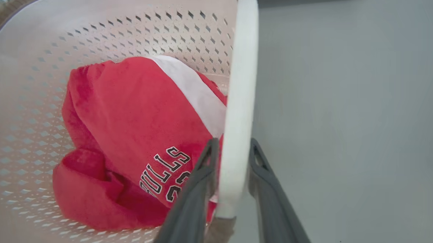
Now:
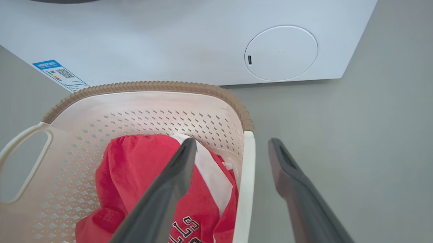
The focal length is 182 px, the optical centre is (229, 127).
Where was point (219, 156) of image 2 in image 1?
[212, 82]
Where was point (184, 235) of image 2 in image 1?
[171, 169]
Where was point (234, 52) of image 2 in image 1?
out of view
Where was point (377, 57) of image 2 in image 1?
out of view
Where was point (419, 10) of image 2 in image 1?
out of view
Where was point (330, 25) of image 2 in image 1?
out of view
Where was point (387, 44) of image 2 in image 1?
out of view
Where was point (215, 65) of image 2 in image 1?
out of view
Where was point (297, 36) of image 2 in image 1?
out of view
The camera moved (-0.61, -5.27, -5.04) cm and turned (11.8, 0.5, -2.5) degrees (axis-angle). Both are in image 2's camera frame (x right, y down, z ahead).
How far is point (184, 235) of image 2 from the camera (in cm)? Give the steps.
In image 1: (171, 169)
Lens distortion: small
Corrected for the turn = (171, 169) rotated by (-11.8, -0.5, 2.5) degrees = (162, 208)
Shift in y = 208 - 235 = -27 px
Pixels from centre = 208 - 127 = 81 px
Depth = (focal length × move down - pixels from centre × move ahead) / shift = (182 × (-5.27) - 81 × (-5.04)) / (-27) = (-959.14 - (-408.24)) / (-27) = -550.9 / (-27) = 20.4 cm
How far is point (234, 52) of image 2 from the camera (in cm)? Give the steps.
In image 1: out of view, so can't triangulate
Depth ≈ 30.8 cm
